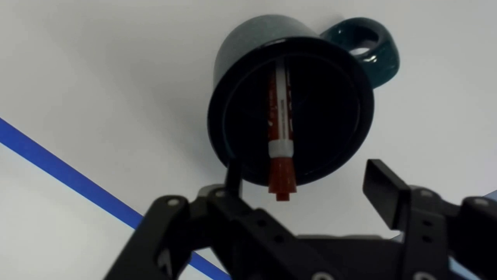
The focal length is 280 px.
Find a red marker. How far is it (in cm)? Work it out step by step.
Pixel: (282, 171)
Edge pixels: (268, 129), (292, 129)
Span in the image = 292 - 268 = 24 px
Actual span ~ 1.6 cm
Distance = focal length * actual span / span in the image = 280 * 1.6 / 24 = 18.7 cm
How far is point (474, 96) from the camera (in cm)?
27.8
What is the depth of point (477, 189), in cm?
35.6
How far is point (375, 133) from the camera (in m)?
0.293
